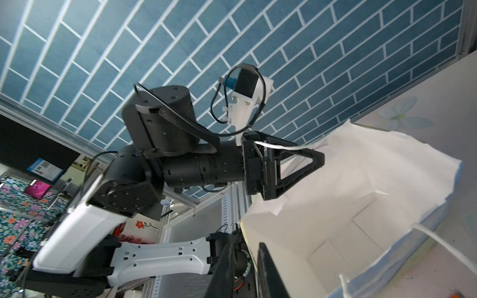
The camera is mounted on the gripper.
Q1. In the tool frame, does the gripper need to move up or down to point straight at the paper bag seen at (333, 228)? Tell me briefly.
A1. Go down.

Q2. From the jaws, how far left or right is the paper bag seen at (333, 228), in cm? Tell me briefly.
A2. Something like 20.2 centimeters right.

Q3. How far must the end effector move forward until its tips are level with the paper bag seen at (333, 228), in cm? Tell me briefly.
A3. Looks like 20.2 centimeters.

